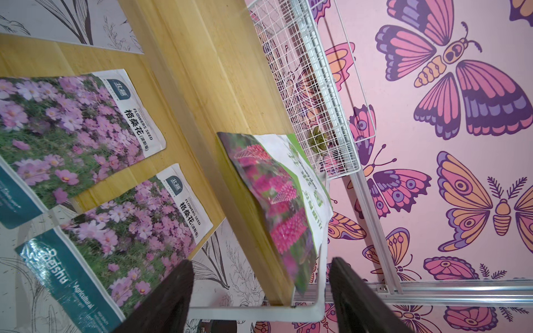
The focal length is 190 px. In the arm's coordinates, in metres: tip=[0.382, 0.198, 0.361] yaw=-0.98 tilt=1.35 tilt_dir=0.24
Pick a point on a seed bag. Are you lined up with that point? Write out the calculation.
Seed bag: at (106, 257)
Where the gripper would land if lowered straight down: (100, 294)
Offset right in the image ≈ -0.009 m, after correcting for the viewing angle (in raw pixels, the point is right of the landing spot)
Offset up in the image ≈ 0.028 m
Image right, in the arm's axes = (cos(yaw), sin(yaw)) = (cos(-0.98), sin(-0.98)) = (0.557, -0.830)
Image up, in the arm's axes = (-sin(yaw), cos(yaw)) = (0.830, 0.557)
Move = offset right * image right + offset up * image up = -0.009 * (0.557, -0.830) + 0.028 * (0.830, 0.557) = (0.018, 0.023) m
Goal = tip + move = (0.382, 0.198) + (0.018, 0.023) = (0.400, 0.221) m
Distance to move = sqrt(0.018^2 + 0.023^2) = 0.029 m
Lined up (within 0.02 m)? 0.029 >= 0.02, so no
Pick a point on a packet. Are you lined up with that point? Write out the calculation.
Packet: at (78, 128)
Where the gripper would land if lowered straight down: (100, 294)
Offset right in the image ≈ -0.085 m
Offset up in the image ≈ 0.126 m
Image right, in the arm's axes = (cos(yaw), sin(yaw)) = (cos(-0.98), sin(-0.98)) = (0.557, -0.830)
Image up, in the arm's axes = (-sin(yaw), cos(yaw)) = (0.830, 0.557)
Move = offset right * image right + offset up * image up = -0.085 * (0.557, -0.830) + 0.126 * (0.830, 0.557) = (0.057, 0.141) m
Goal = tip + move = (0.382, 0.198) + (0.057, 0.141) = (0.439, 0.339) m
Distance to move = sqrt(0.057^2 + 0.141^2) = 0.152 m
Lined up (within 0.02 m)? 0.152 >= 0.02, so no
